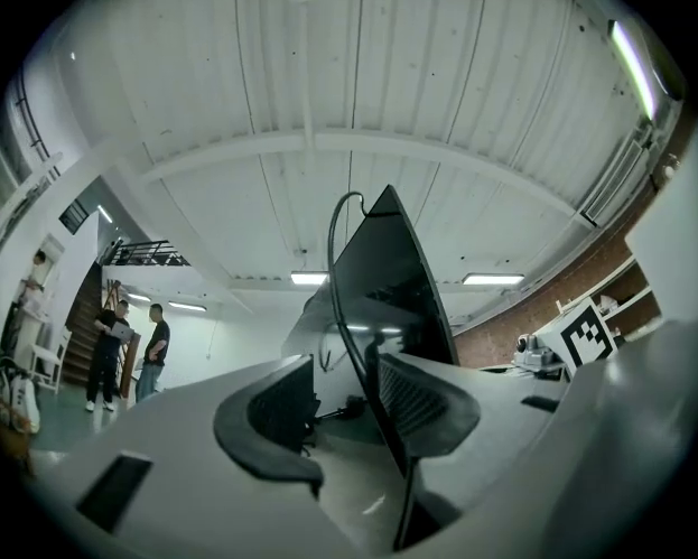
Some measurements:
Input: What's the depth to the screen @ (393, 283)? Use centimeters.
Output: Around 16cm.
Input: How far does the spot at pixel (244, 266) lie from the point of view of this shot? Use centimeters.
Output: Looks like 230cm.
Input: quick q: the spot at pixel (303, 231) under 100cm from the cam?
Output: nope
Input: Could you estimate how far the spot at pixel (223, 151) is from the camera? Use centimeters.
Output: 83cm.
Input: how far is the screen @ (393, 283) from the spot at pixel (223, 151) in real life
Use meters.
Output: About 1.43m apart.
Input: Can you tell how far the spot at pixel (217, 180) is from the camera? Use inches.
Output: I'd estimate 46in.
